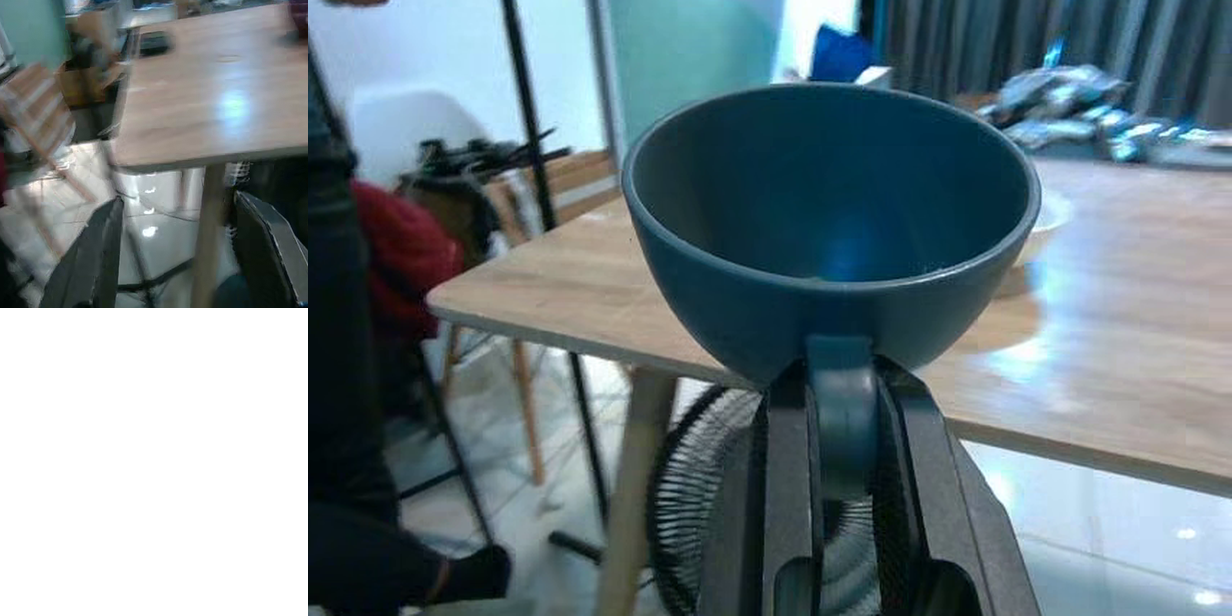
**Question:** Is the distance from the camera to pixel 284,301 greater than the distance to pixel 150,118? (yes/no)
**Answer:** No

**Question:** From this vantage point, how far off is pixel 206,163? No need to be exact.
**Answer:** Approximately 14 inches

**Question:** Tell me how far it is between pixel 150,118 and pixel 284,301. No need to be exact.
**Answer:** Approximately 16 inches

